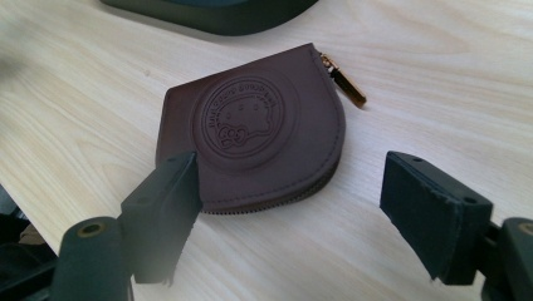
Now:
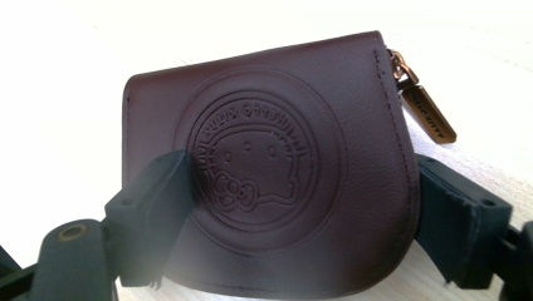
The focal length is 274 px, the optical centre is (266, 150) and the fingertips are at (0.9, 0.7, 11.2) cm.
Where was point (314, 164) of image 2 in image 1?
[281, 109]
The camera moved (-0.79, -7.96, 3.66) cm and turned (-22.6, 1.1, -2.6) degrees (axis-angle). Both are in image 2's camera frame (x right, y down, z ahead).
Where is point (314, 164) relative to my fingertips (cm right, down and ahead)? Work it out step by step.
Same point in image 1: (281, 109)
Lens distortion: small
Without the rotation = (281, 109) rotated by (22.6, -1.1, 2.6) degrees = (282, -14)
Shift in y = -14 − 164 = -178 px
Pixels from centre = -14 − 150 = -164 px
Depth = (focal length × move down − pixels from centre × move ahead) / shift = (274 × (-7.96) − (-164) × 3.66) / (-178) = (-2181.04 − (-600.24)) / (-178) = -1580.8 / (-178) = 8.9 cm
Right of the camera = (x − centre x) × depth / focal length = (314 − 266) × 8.9 / 274 = 1.6 cm
Down from the camera = (y − centre y) × depth / focal length = (164 − 150) × 8.9 / 274 = 0.5 cm
From the fingertips = (right, down, depth) − fingertips = (1.6, 0.5, 8.9) − (0.9, 0.7, 11.2) = (0.7, -0.2, -2.3) cm
Would closing now pinch that exact spot? yes
